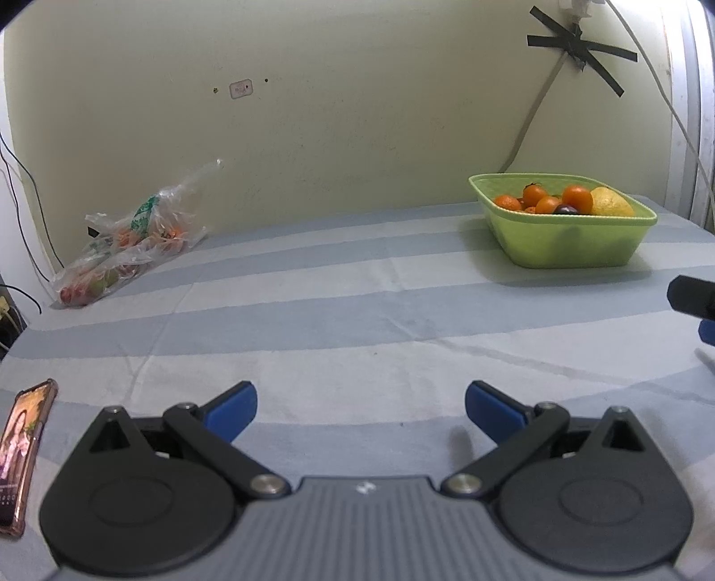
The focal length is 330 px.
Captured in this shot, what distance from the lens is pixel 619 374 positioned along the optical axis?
158 mm

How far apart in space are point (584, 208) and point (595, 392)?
0.167 meters

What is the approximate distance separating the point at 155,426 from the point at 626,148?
688mm

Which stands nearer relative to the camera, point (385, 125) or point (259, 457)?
point (259, 457)

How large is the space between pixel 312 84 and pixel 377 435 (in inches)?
17.32

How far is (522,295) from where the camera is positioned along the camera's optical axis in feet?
0.789

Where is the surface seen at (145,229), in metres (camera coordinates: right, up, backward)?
(-0.341, 0.120, -0.423)

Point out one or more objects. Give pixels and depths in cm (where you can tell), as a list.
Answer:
- light green basket (568,244): 24.0 cm
- big yellow fruit (610,204): 23.1 cm
- phone (23,452)
- dark plum (566,209): 23.2 cm
- clear plastic bag (130,242)

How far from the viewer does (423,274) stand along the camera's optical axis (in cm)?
28.8

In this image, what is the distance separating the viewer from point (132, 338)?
0.883 ft

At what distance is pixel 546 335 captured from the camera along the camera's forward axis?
20.0 cm

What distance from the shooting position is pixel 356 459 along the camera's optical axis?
0.151 meters

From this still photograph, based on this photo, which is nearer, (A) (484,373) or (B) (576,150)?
(A) (484,373)

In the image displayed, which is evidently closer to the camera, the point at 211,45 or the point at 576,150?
the point at 211,45

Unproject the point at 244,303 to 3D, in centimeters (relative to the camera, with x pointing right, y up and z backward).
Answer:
(-11.0, 0.4, -29.0)

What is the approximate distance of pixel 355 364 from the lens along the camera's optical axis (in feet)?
0.680

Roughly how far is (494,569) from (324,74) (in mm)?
498

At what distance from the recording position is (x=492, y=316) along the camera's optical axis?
8.88 inches
